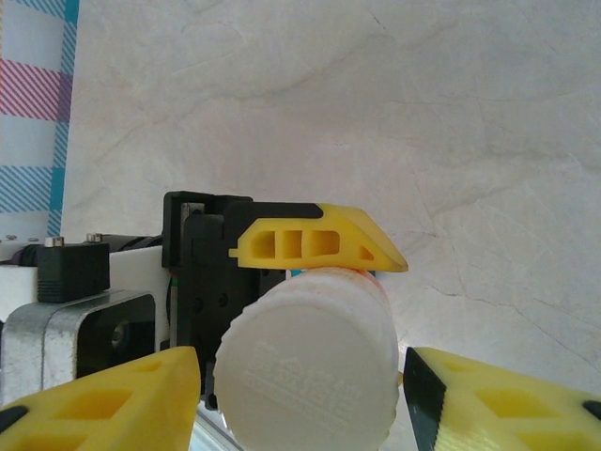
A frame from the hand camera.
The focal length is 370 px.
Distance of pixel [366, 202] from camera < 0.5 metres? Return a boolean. true
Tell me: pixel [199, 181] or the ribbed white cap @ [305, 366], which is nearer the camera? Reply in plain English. Should be the ribbed white cap @ [305, 366].
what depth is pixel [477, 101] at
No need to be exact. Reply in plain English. That's 0.30 metres.
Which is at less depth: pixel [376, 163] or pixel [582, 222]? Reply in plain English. Pixel [582, 222] is the nearer one.
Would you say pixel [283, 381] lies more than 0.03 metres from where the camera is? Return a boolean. true
